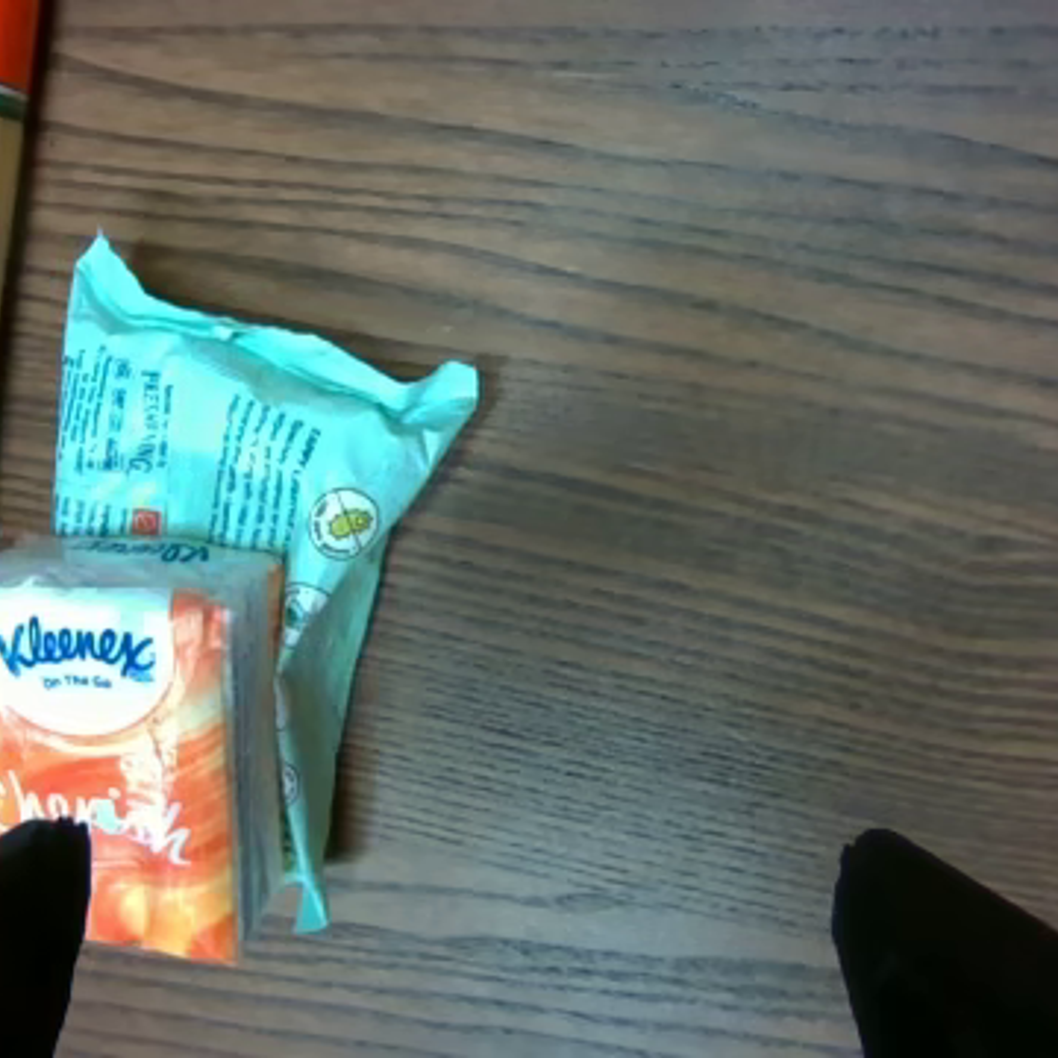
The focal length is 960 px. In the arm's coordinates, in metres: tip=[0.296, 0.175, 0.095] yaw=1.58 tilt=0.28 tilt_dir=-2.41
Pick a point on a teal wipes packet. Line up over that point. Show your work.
Teal wipes packet: pixel (248, 442)
Spot straight below the gripper: (560, 587)
Offset right in the image ≈ -0.054 m
Offset up in the image ≈ 0.031 m
Image right, in the arm's axes = (cos(yaw), sin(yaw)) = (cos(1.58), sin(1.58)) = (-0.009, 1.000)
Image up, in the arm's axes = (-sin(yaw), cos(yaw)) = (-1.000, -0.009)
Move = offset right · image right + offset up · image up = -0.054 · (-0.009, 1.000) + 0.031 · (-1.000, -0.009) = (-0.031, -0.054) m
Goal = tip + move = (0.296, 0.175) + (-0.031, -0.054) = (0.265, 0.121) m
Length of the move = √((-0.031)² + (-0.054)²) = 0.062 m
Lined up to begin with (within 0.02 m)? 0.062 ≥ 0.02, so no
